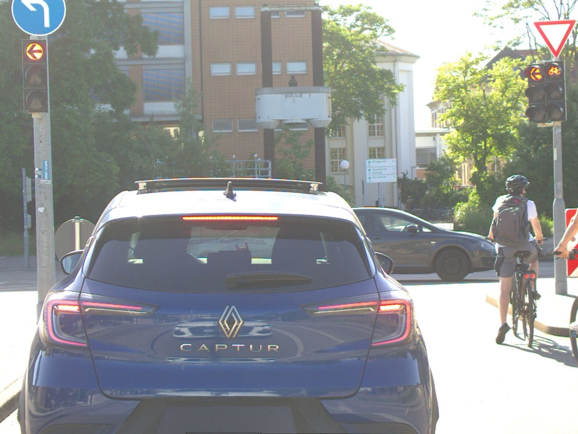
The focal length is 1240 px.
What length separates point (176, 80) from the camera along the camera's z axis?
3129 inches

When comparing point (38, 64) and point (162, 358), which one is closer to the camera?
point (162, 358)

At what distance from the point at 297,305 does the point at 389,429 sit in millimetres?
606

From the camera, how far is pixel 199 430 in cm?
492

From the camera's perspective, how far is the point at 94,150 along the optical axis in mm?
53658

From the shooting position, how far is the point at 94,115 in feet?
175

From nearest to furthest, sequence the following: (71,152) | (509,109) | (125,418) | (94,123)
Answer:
1. (125,418)
2. (94,123)
3. (71,152)
4. (509,109)

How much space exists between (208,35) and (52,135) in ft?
93.9

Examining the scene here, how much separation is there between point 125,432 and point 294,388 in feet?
2.25

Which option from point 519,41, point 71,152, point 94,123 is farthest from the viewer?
point 519,41

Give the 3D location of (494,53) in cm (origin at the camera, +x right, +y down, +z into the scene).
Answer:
(1164, -916, 7016)

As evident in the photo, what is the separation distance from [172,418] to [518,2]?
2666 inches

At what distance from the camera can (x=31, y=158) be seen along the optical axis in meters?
52.5

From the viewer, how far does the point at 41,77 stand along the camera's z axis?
64.4m

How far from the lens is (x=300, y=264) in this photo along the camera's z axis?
5.10 meters

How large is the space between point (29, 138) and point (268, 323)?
156 ft

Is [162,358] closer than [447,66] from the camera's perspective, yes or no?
Yes

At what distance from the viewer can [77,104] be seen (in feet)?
174

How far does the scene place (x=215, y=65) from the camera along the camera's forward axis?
260 ft

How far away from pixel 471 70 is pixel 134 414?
76155mm

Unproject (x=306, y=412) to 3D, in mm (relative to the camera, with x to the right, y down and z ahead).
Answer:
(68, 777, 4961)

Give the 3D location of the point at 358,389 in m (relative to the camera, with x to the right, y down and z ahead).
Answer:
(0.27, 0.68, 4.90)
